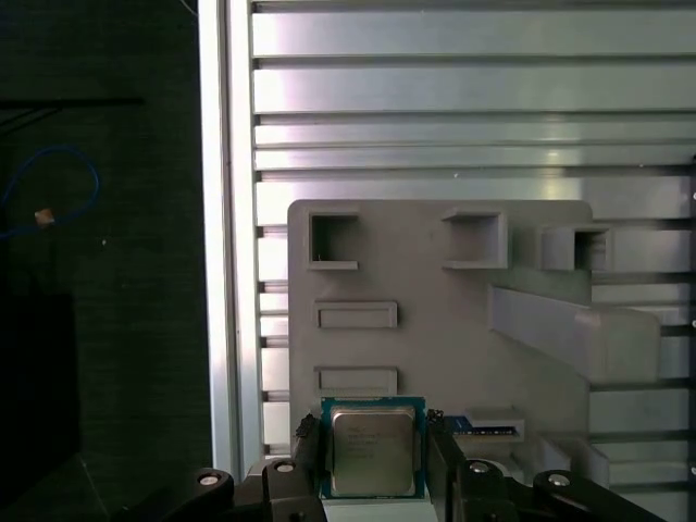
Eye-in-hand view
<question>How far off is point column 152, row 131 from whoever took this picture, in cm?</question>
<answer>114.6 cm from the camera.</answer>
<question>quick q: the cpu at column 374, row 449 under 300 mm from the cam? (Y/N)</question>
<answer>Y</answer>
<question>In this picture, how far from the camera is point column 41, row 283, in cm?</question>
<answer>Somewhere near 115.3 cm.</answer>
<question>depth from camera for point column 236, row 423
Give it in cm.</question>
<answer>31.9 cm, roughly.</answer>
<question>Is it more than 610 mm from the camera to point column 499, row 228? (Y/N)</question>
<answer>N</answer>
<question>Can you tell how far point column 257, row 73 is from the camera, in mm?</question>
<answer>Somewhere near 305 mm.</answer>
